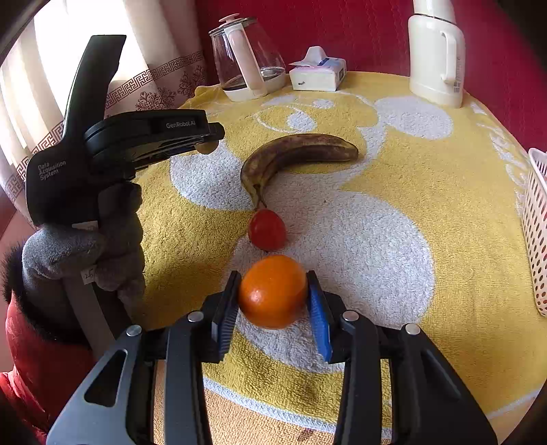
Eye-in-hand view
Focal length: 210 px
**Which edge should a side-to-side scan start from, right or left, if the banana is meant to come ahead of the brown fruit seen at (207, 148)?**
Right.

**Gust hitting the towel seen at (427, 211) on its centre-facing side: would it move left or right in the photo?**
Right.

**Is a rightward move in the image the correct choice for getting from the banana to the brown fruit seen at (207, 148)?**
No.

